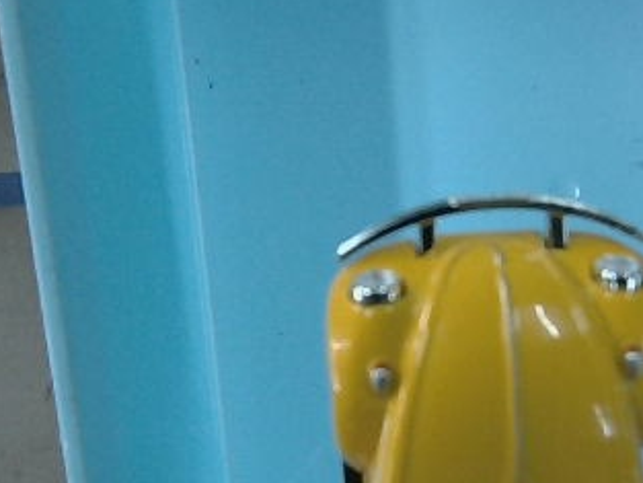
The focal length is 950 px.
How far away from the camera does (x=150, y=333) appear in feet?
0.827

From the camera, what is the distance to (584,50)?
0.262 m

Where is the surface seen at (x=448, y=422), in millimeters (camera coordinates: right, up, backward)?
(16, -23, -119)

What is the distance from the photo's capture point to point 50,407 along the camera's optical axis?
12.18 inches

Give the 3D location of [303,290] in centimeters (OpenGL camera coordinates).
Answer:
(-0.5, -1.5, -28.7)

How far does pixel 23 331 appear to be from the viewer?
0.303 m

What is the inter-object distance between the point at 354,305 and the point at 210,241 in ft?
0.529

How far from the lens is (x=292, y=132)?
10.88 inches

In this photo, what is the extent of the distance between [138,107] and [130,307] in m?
0.051

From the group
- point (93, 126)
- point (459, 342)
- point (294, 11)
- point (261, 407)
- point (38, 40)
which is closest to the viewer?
point (459, 342)

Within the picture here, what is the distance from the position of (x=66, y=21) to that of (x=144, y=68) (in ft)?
0.171

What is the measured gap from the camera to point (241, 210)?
28.3 centimetres

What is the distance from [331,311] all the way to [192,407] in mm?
158

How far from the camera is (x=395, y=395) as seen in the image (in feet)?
0.408

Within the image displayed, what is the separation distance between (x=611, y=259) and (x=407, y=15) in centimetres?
15.2

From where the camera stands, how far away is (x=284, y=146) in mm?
278

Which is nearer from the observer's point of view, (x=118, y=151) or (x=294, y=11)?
(x=118, y=151)

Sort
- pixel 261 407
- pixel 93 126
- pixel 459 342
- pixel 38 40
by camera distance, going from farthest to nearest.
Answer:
1. pixel 261 407
2. pixel 93 126
3. pixel 38 40
4. pixel 459 342

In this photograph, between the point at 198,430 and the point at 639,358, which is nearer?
the point at 639,358

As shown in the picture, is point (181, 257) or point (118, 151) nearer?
point (118, 151)

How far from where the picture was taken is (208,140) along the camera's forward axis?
27.9 cm

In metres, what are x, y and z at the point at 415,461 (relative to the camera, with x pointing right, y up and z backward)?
(0.012, -0.028, -0.120)
